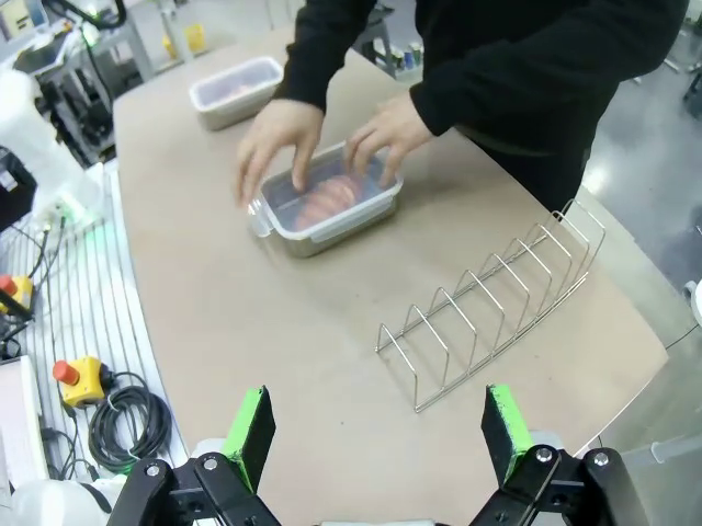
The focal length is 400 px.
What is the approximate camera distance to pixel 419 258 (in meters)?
0.516

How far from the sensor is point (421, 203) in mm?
565

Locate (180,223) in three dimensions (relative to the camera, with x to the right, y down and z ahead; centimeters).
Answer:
(-28.5, -9.2, 65.4)

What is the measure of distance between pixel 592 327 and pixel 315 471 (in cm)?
36.3

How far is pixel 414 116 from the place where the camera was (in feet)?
1.467

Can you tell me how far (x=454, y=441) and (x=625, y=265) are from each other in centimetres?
143.4

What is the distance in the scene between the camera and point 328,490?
38.5 centimetres

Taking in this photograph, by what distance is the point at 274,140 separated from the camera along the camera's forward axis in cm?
46.8

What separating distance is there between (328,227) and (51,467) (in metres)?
0.649

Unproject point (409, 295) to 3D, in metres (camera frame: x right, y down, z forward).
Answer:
(0.081, 0.024, 0.490)

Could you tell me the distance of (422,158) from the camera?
2.023 feet

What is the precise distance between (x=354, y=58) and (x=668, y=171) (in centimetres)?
185.8

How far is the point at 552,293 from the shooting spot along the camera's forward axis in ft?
1.475

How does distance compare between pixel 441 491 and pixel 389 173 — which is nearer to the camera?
pixel 441 491

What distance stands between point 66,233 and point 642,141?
2.600 meters

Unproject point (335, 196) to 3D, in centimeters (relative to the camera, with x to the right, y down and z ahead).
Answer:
(-1.2, -10.6, 52.7)

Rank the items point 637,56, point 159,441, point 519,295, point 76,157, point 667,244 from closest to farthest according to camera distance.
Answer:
point 637,56 → point 519,295 → point 159,441 → point 667,244 → point 76,157

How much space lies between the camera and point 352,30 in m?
0.481

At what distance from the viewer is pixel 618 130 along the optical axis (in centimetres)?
177.9

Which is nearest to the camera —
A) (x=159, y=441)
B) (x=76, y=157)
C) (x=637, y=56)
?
(x=637, y=56)

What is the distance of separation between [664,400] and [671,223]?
0.905 metres

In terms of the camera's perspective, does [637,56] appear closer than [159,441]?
Yes

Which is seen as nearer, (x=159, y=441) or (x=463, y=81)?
(x=463, y=81)
